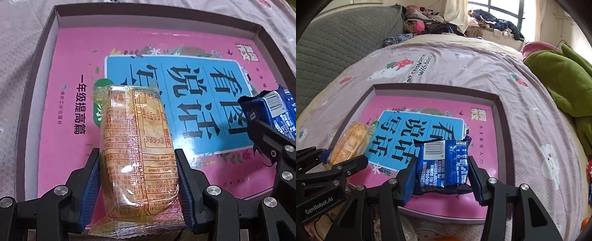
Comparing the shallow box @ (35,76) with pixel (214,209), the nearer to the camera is pixel (214,209).
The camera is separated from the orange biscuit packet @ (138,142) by 10 cm.
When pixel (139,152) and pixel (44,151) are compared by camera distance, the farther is pixel (44,151).
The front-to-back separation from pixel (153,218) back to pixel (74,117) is 7 cm.
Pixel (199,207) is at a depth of 7 cm.
